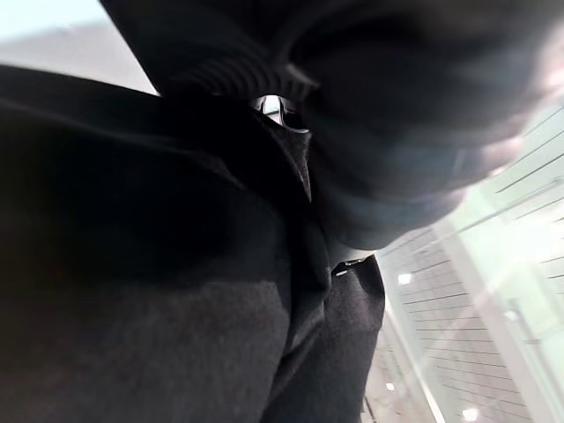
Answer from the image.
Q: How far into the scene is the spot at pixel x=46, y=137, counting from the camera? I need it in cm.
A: It's about 8.4 centimetres away.
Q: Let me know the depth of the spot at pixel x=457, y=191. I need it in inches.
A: 3.4 inches.
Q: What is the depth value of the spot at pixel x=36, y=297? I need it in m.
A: It's 0.085 metres away.
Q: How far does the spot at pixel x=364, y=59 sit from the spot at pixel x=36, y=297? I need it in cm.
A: The distance is about 11.4 centimetres.
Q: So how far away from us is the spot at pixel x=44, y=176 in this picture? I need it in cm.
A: 8.6 centimetres, roughly.
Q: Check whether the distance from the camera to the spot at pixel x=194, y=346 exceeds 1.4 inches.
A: Yes
